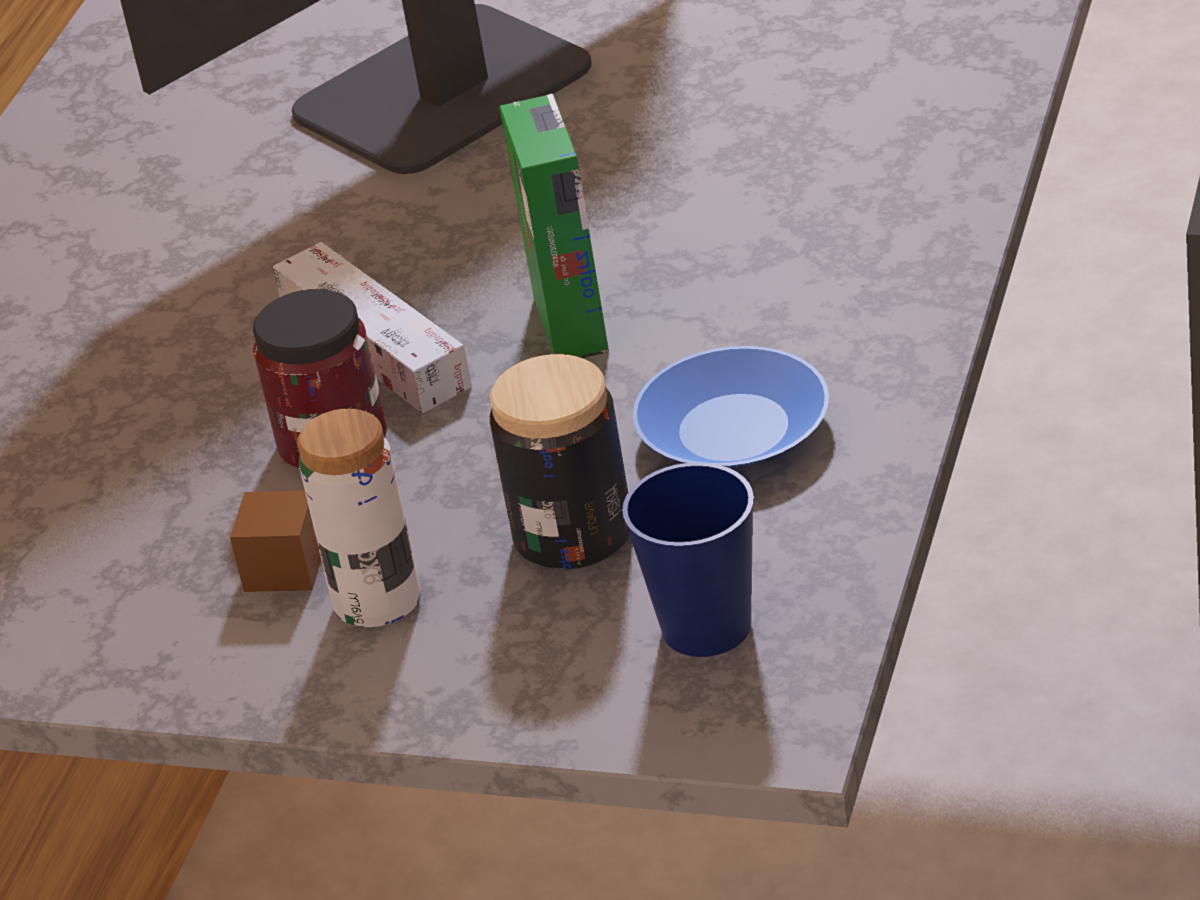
Tell me the distance from the camera to the point at x=606, y=88. [m]
2.83
what is distance of the cube located at x=275, y=542 to the camera
[m]
2.33
does the point at x=455, y=506 exceed 1 meter in distance from the camera
Yep
is the plate located at x=730, y=406 further away than 5 meters from cam
Nope
Given the point at x=430, y=107 and the point at x=716, y=599, return the one farther from the camera.
point at x=430, y=107
